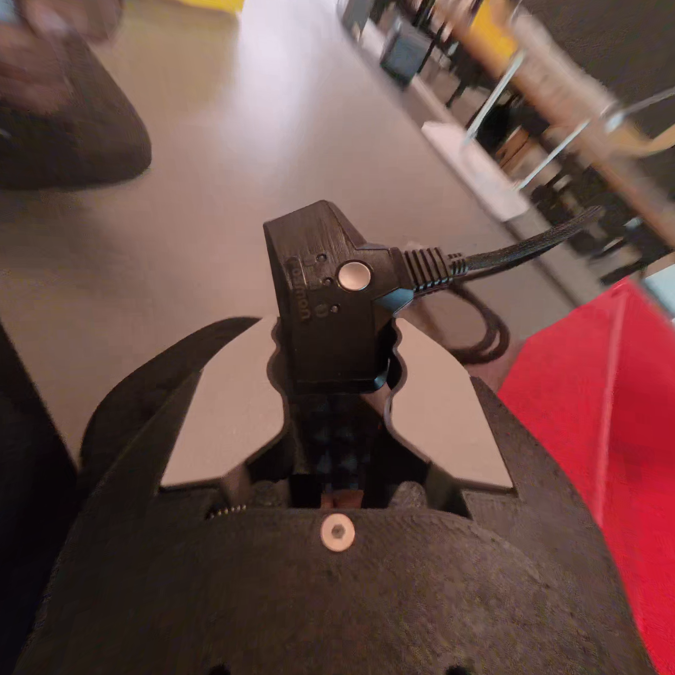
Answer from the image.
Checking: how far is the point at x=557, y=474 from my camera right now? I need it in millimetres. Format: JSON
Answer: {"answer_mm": 64}
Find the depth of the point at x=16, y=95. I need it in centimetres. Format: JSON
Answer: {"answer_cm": 13.2}
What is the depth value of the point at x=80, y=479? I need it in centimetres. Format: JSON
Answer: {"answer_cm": 12.2}
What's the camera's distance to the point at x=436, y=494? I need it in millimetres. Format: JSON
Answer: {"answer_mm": 65}
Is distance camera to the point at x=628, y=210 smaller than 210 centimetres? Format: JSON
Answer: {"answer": true}
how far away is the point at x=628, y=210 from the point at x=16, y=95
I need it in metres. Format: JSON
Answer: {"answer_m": 1.865}
